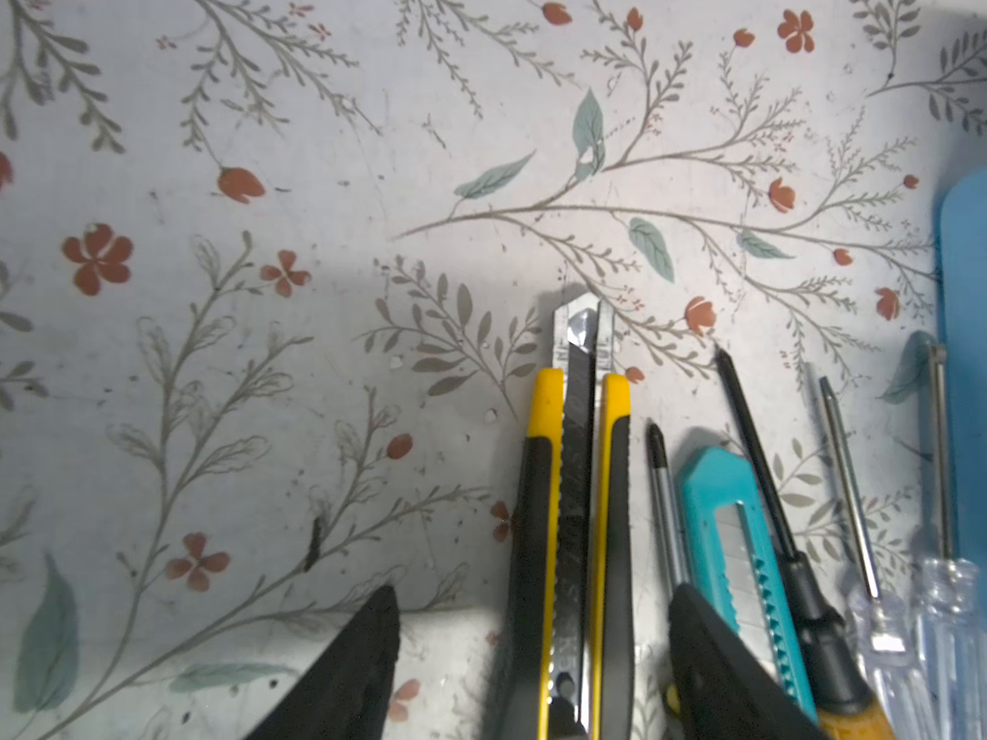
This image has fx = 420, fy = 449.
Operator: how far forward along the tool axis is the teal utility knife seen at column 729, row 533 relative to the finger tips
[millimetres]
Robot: 34 millimetres
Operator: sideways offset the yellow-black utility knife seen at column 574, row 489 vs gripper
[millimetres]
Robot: Right: 13 millimetres
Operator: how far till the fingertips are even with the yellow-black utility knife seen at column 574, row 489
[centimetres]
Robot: 3.3 centimetres
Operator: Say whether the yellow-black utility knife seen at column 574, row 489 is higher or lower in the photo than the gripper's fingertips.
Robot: Higher
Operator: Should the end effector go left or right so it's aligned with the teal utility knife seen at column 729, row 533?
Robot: Right
